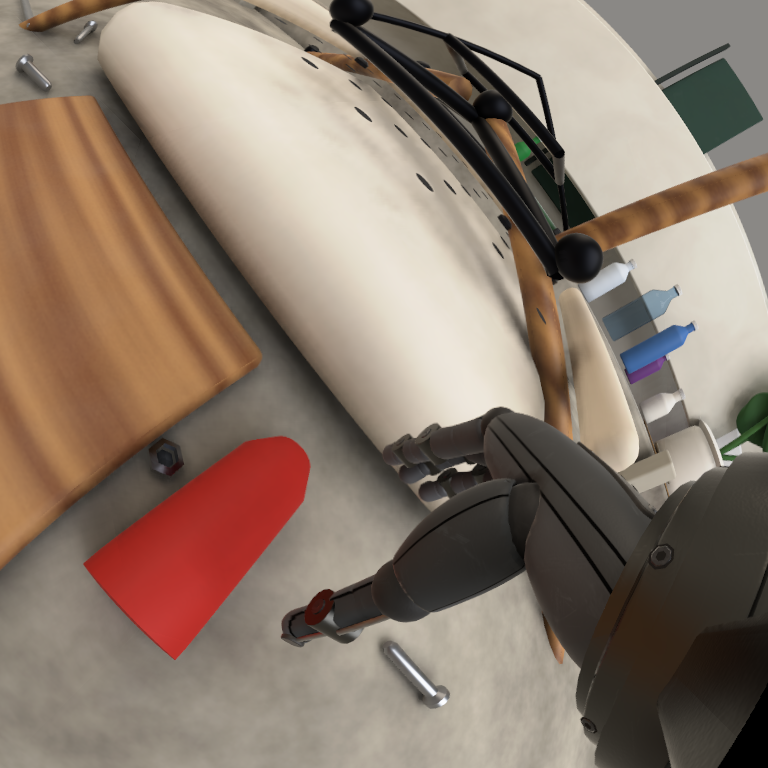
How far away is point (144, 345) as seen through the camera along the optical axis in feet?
0.56

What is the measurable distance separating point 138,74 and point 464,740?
0.66 metres

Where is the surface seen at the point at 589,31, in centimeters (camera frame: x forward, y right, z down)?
(76.0, 81.5, -139.8)

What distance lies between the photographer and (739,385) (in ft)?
3.70

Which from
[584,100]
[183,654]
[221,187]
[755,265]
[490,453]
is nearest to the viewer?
[490,453]

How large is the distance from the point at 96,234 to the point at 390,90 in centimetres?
115.6

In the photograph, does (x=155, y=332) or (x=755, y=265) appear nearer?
(x=155, y=332)

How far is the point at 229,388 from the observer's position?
0.22 m

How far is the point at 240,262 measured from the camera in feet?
0.76

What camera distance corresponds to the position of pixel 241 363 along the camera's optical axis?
0.718 ft

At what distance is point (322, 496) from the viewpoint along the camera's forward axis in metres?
0.24

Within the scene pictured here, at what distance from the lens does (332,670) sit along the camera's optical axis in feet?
0.58

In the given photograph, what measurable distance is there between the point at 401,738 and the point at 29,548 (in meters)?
0.27

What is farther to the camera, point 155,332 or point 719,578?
point 155,332

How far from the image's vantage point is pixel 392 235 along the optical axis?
245 millimetres

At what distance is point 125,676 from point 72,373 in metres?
0.15

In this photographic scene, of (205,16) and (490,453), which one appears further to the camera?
(205,16)

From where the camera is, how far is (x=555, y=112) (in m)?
1.02

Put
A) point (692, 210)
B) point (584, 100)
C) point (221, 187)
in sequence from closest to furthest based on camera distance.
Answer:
point (221, 187), point (692, 210), point (584, 100)

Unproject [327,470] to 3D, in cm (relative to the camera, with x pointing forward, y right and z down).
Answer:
(25.4, -4.1, 6.3)

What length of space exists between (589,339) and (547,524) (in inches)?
15.61

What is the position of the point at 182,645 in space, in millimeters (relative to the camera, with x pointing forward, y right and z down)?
(100, -80, 104)

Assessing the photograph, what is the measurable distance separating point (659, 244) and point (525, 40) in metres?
1.00
